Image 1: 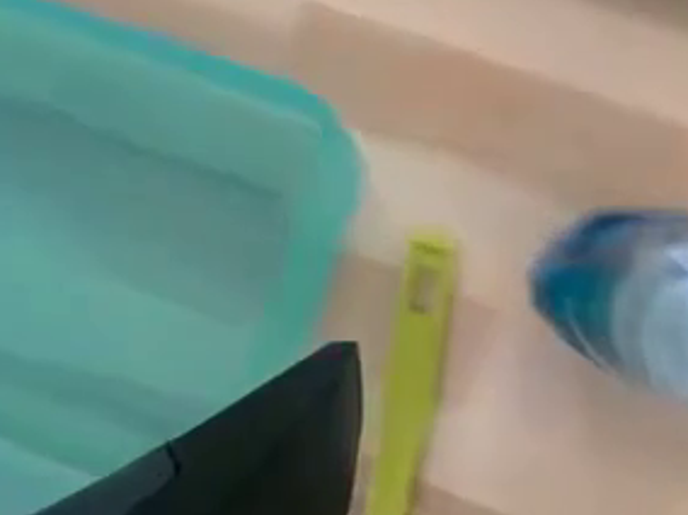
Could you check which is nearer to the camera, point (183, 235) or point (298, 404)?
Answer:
point (298, 404)
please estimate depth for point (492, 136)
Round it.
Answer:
12 inches
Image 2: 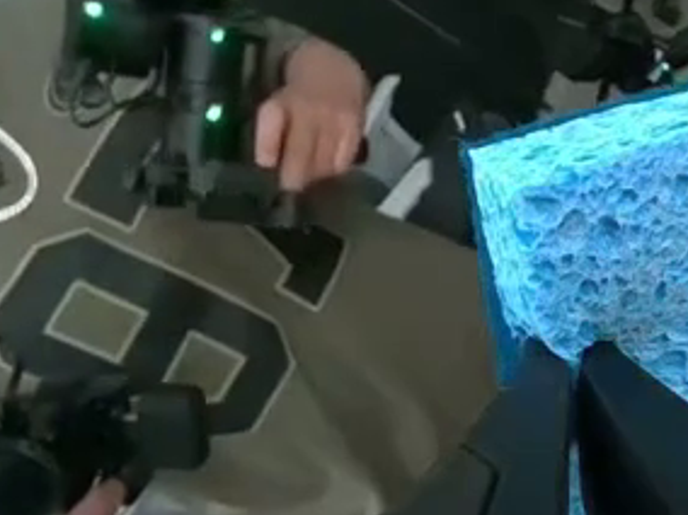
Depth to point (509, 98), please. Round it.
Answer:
118 inches
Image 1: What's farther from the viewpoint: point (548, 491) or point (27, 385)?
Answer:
point (27, 385)
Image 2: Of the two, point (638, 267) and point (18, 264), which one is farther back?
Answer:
point (18, 264)
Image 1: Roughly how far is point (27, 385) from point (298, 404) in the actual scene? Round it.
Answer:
12 inches
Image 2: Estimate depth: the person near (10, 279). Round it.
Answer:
28 inches
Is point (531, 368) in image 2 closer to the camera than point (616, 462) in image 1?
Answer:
yes
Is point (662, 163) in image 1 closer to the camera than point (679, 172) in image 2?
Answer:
no
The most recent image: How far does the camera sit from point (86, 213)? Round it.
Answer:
28 inches
